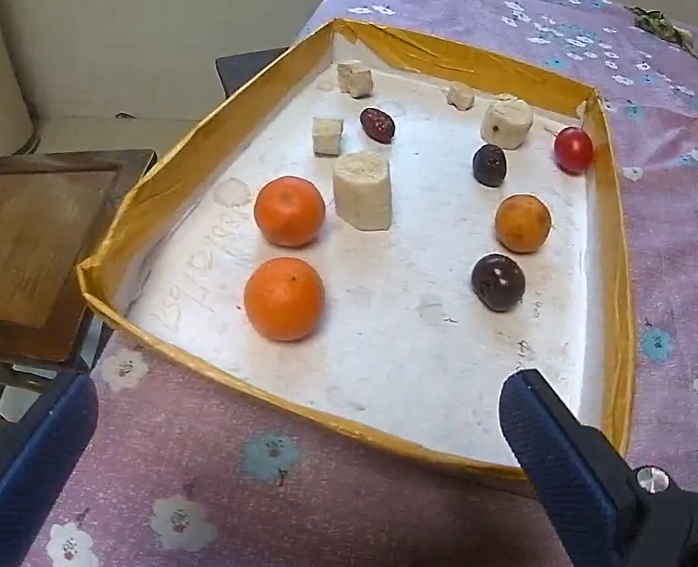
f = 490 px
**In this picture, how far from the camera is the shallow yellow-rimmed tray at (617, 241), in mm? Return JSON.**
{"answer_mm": 225}

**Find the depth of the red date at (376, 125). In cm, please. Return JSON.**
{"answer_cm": 30.6}

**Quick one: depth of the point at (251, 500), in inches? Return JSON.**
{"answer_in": 6.6}

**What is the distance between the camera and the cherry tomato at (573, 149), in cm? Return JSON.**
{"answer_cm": 29.7}

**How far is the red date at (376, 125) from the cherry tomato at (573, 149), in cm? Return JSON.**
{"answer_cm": 13.6}

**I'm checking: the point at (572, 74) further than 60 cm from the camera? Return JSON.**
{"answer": false}

